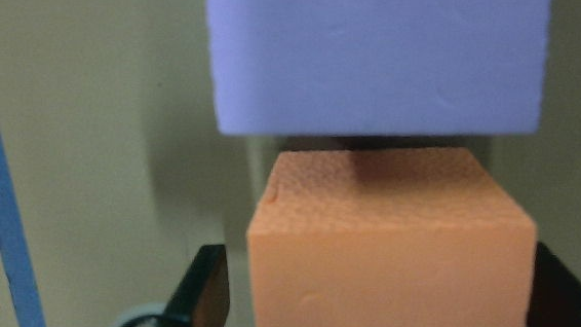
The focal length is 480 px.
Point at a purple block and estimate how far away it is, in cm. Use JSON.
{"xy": [382, 12], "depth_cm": 8.2}
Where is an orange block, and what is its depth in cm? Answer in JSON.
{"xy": [391, 256], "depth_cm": 10.1}
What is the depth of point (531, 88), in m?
0.085
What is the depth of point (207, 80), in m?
0.149
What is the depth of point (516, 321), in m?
0.107
